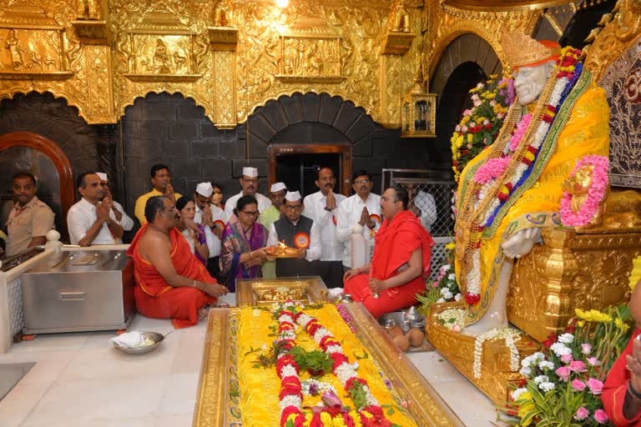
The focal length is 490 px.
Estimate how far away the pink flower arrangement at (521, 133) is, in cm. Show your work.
Edges: (530, 114), (509, 149)
Physical span ≈ 31.2 cm
Apparent span = √((530 − 509)² + (149 − 114)²) = 41 px
Distance from the camera = focal length × physical span / apparent span = 490 × 31.2 / 41 = 372.9 cm
